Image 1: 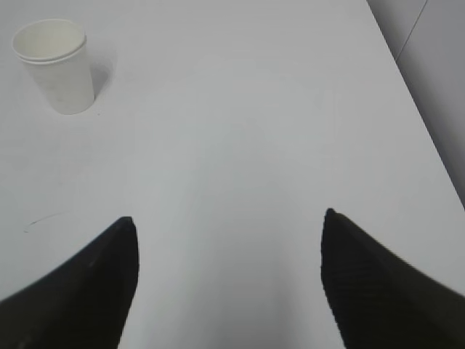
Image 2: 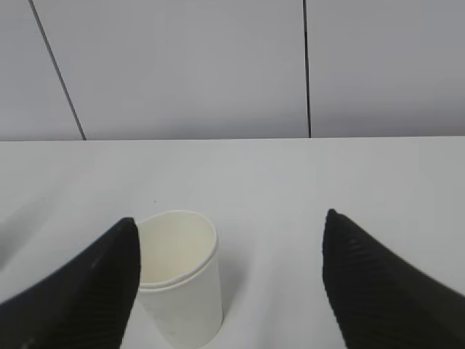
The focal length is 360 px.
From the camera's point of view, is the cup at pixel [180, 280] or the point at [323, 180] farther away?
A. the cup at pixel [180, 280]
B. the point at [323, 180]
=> B. the point at [323, 180]
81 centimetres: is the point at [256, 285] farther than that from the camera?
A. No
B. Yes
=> A. No
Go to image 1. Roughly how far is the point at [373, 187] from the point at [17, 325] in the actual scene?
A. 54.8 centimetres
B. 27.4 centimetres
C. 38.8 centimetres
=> C. 38.8 centimetres
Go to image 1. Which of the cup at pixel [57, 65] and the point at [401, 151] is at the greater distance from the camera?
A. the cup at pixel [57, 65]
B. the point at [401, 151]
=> B. the point at [401, 151]
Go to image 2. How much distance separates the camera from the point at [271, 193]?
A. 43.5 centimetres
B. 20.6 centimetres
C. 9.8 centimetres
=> A. 43.5 centimetres
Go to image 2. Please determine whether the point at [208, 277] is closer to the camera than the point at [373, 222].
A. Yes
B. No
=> A. Yes
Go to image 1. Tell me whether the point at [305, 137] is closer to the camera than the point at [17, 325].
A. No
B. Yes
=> A. No
